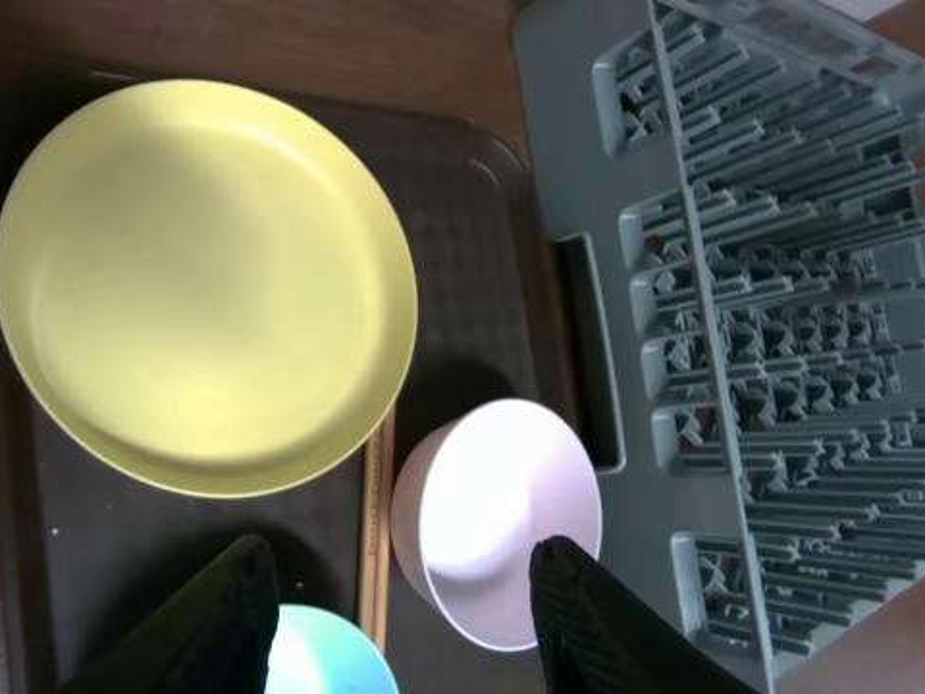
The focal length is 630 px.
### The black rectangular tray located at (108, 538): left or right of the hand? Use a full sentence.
Relative to the end effector, the black rectangular tray falls on the left.

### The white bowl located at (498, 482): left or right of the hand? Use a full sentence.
Relative to the end effector, the white bowl located at (498, 482) falls on the right.

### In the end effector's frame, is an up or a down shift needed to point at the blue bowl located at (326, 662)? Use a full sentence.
To aim directly at the blue bowl located at (326, 662), the end effector must shift, in its own frame, down.

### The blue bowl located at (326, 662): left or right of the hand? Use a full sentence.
Relative to the end effector, the blue bowl located at (326, 662) falls on the left.

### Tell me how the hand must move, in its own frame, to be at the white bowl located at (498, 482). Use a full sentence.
Measured from the fingertips in the gripper's own frame, the white bowl located at (498, 482) lies 0.054 m to the right, 0.151 m down and 0.213 m forward.

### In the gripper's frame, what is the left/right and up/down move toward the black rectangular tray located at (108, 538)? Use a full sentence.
Aligning the claw with the black rectangular tray located at (108, 538) in the gripper frame takes 0.117 m to the left and 0.107 m down.

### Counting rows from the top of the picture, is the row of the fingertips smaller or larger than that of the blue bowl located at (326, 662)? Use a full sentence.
The row number is smaller for the fingertips.

